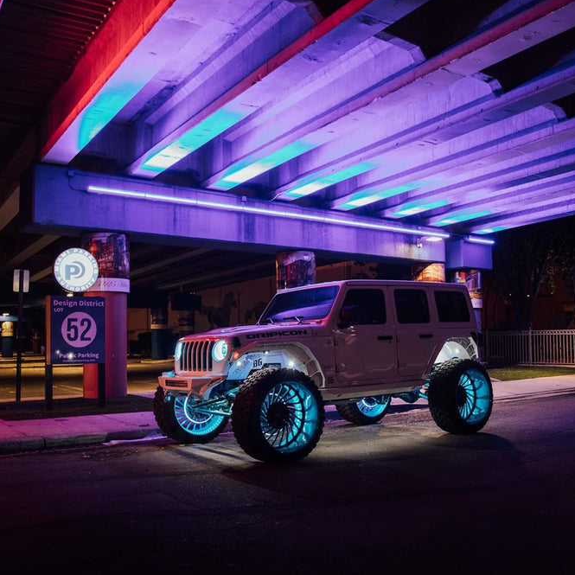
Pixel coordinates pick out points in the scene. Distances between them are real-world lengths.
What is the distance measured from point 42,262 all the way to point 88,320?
22227 millimetres

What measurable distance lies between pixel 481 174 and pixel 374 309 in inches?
347

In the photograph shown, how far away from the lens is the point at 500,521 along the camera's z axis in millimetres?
5231

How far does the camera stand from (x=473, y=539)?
15.7 feet

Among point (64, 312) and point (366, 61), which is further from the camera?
point (64, 312)

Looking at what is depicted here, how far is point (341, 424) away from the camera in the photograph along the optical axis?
37.8 feet

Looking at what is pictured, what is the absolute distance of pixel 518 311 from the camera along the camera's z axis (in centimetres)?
3169

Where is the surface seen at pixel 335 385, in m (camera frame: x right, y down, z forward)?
(0.66, 1.35, 8.88)

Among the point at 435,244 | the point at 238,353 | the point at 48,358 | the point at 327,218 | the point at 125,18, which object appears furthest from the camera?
the point at 435,244

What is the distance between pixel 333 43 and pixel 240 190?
29.3 ft

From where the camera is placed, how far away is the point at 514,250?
97.4 feet

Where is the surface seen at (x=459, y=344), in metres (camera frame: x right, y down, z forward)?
(2.83, 0.94, 10.57)

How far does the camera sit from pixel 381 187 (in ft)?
58.8

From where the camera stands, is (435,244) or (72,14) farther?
(435,244)

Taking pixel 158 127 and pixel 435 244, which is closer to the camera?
pixel 158 127

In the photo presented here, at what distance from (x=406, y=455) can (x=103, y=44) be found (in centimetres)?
802

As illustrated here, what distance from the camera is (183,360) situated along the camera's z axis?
9.03 meters

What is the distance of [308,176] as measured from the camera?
16552 mm

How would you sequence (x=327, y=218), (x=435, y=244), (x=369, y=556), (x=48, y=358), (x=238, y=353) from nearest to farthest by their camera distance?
(x=369, y=556) → (x=238, y=353) → (x=48, y=358) → (x=327, y=218) → (x=435, y=244)

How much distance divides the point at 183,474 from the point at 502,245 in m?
25.7

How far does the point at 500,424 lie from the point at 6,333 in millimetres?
56915

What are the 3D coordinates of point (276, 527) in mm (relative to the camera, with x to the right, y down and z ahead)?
(-91, 1947, 5189)

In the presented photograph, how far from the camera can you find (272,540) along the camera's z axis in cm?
485
